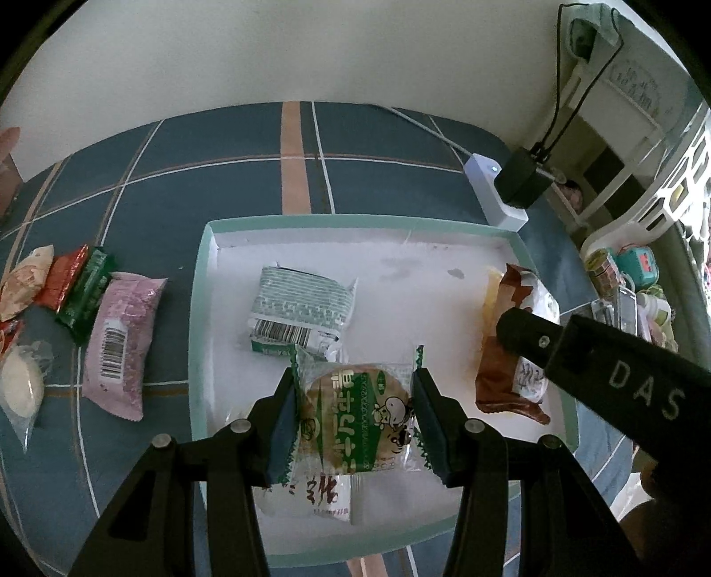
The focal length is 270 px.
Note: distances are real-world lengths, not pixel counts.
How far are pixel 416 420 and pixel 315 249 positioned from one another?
0.156 metres

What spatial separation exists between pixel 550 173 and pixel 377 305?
0.248 meters

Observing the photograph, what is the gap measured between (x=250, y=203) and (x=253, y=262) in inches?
2.68

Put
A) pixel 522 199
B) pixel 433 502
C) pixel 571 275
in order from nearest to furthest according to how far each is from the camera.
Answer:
1. pixel 433 502
2. pixel 522 199
3. pixel 571 275

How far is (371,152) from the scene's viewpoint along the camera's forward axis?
0.298m

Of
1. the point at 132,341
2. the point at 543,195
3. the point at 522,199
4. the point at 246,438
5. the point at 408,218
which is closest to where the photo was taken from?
the point at 246,438

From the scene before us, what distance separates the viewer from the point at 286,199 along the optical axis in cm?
23.8

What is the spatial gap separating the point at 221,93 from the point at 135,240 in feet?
0.880

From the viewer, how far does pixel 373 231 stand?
8.80 inches

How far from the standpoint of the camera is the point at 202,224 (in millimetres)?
210

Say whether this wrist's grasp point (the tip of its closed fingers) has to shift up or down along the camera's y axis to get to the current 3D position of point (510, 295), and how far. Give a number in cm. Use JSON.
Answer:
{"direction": "up", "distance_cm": 4.0}

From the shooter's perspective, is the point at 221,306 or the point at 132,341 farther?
the point at 221,306

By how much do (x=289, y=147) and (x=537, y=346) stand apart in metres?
0.309

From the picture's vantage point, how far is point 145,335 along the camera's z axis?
150 millimetres

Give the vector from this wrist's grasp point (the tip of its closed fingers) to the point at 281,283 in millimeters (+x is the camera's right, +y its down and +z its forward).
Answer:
(-47, -49, 41)

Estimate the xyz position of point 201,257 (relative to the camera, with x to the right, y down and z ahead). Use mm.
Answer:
(-106, -34, 168)

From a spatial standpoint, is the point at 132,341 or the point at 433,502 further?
the point at 433,502

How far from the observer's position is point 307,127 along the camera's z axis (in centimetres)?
29.9

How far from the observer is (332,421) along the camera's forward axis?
104 mm

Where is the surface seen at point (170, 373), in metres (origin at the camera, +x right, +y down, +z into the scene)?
(-0.129, 0.048, 0.158)

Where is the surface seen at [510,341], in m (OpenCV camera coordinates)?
(0.070, 0.016, 0.108)

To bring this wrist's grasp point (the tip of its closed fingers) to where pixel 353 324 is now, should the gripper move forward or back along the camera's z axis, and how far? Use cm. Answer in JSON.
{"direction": "forward", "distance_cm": 7.0}

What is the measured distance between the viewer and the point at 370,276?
0.722ft

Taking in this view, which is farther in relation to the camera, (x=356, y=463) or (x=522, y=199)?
(x=522, y=199)

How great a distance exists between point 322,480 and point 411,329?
128mm

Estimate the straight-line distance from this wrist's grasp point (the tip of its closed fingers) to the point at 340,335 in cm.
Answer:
4.2

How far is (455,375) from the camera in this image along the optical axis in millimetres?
200
